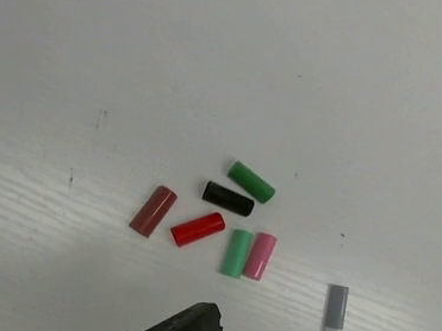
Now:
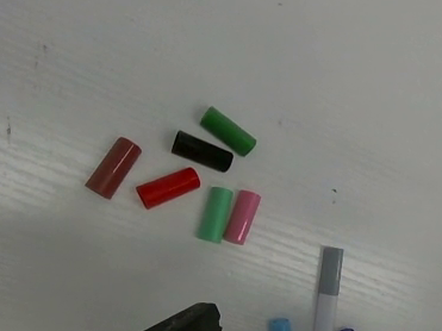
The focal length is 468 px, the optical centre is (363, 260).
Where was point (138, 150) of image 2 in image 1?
[174, 197]
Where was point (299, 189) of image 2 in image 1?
[311, 233]
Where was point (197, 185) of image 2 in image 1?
[222, 227]
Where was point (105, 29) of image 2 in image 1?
[154, 97]
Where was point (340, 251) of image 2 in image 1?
[345, 289]
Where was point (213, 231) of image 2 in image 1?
[234, 268]
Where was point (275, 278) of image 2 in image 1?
[287, 311]
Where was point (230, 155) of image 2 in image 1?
[251, 202]
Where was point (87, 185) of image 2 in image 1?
[130, 225]
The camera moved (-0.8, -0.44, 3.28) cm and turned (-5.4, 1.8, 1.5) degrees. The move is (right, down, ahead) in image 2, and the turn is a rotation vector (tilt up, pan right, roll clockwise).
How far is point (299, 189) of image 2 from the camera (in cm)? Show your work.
Same point in image 1: (311, 233)
Lens distortion: small
Corrected for the turn = (311, 233) rotated by (5.4, -1.8, -1.5) degrees = (294, 190)
Disparity in x = 294 - 299 = -5 px, too small to triangulate
Depth by eye ~ 28.7 cm
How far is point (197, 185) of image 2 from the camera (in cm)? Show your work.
Same point in image 1: (222, 227)
Lens distortion: small
Corrected for the turn = (222, 227) rotated by (5.4, -1.8, -1.5) degrees = (203, 186)
Disparity in x = 203 - 197 = 6 px, too small to triangulate
Depth by eye ~ 24.9 cm
